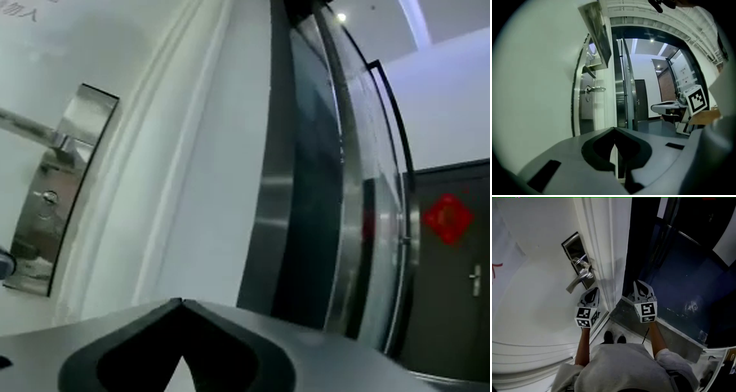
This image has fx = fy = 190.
pixel [16, 167] observed depth = 14.4 cm
distance from camera to the handle seen at [27, 123] = 12.2 cm
the lock plate seen at [62, 187] distance to camera = 18.2 cm
Euclidean distance the handle seen at [27, 123] to the lock plate seen at [62, 187] = 9.6 cm
direct distance pixel [167, 147]–pixel [12, 222] = 24.7 cm
3D distance between pixel [110, 266] and pixel [63, 187] = 12.6 cm
